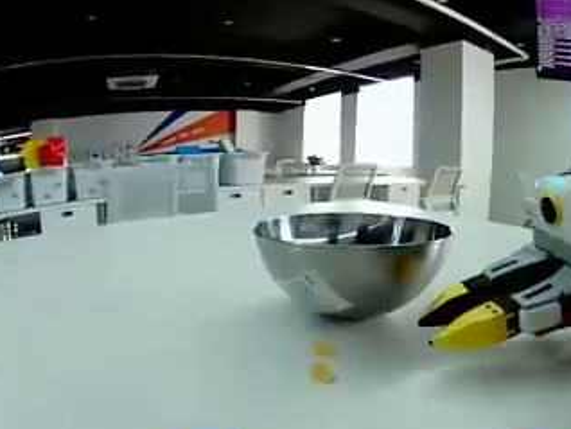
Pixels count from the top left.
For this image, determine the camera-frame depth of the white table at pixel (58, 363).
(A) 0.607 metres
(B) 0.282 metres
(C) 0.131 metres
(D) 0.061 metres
B
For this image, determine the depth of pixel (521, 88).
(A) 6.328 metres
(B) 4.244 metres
B
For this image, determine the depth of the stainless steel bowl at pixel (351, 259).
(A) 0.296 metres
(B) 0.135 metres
A
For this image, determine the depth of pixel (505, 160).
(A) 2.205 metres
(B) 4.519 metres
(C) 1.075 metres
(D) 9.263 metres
B
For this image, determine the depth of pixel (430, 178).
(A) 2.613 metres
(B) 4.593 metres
B
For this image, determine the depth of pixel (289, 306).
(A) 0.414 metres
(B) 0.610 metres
A
